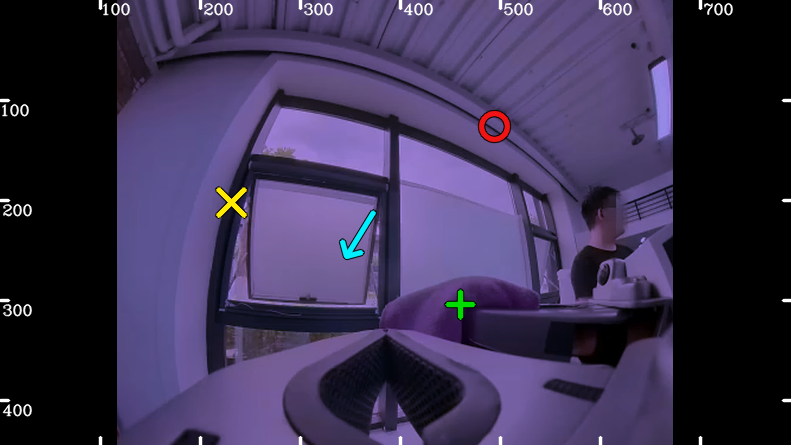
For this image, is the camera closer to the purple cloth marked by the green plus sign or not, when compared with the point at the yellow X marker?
Yes.
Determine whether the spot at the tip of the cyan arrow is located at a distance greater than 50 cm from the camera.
Yes.
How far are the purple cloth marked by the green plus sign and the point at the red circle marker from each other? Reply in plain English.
roughly 206.6 cm
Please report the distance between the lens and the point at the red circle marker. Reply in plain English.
That's 161.6 cm.
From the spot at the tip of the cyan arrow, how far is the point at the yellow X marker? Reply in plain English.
That's roughly 74.4 cm.
